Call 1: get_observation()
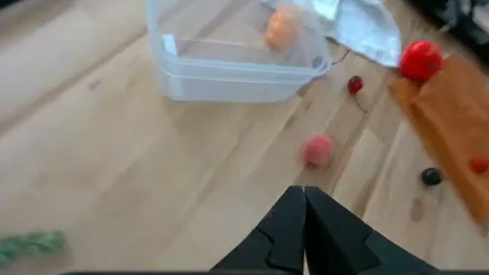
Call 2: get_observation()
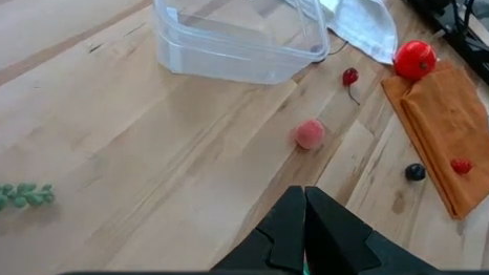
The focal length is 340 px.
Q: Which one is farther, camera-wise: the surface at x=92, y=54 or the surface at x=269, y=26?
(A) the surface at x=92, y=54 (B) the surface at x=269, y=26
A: B
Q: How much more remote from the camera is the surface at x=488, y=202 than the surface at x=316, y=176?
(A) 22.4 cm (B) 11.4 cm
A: B
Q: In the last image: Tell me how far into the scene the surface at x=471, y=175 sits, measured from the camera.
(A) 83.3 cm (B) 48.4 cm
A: B
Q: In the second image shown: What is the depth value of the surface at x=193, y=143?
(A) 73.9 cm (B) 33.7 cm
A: B
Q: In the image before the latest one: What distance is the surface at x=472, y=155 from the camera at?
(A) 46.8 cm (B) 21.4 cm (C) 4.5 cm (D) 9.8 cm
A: A
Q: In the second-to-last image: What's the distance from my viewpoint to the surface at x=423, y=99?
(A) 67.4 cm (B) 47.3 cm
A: B
